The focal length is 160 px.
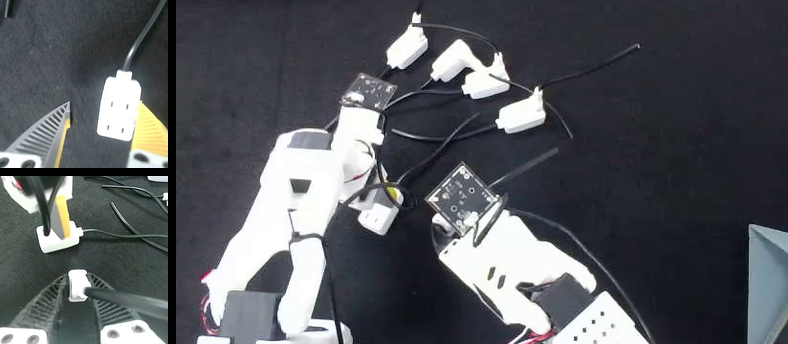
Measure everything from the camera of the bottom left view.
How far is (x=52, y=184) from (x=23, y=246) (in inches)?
4.28

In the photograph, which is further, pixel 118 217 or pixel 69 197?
pixel 118 217

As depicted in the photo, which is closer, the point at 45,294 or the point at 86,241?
the point at 45,294

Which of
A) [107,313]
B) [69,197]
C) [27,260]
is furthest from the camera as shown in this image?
[27,260]

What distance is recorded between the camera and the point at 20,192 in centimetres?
11.7

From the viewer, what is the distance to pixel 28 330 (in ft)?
0.250

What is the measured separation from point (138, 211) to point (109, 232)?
6.2 centimetres

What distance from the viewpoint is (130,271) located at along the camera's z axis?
206mm

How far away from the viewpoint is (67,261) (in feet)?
0.664

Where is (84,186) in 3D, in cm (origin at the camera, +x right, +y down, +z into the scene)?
(0.1, -11.5, 24.7)

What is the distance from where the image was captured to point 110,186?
249 millimetres

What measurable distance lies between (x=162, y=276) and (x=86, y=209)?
0.459ft

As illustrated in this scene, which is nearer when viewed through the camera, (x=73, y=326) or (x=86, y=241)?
(x=73, y=326)

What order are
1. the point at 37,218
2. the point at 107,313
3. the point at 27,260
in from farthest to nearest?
the point at 37,218 > the point at 27,260 > the point at 107,313

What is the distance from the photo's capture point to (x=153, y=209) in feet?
0.803

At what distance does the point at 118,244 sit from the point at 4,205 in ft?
0.545

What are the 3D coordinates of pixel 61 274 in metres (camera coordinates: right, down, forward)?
(-0.028, 0.018, 0.196)

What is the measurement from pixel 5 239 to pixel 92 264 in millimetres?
115

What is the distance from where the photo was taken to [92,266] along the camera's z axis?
0.666ft

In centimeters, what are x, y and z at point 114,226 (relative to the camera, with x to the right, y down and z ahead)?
(4.5, -4.9, 22.7)

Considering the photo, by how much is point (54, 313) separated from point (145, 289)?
0.473 ft

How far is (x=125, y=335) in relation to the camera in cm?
7.5

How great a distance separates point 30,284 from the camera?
18.9 centimetres
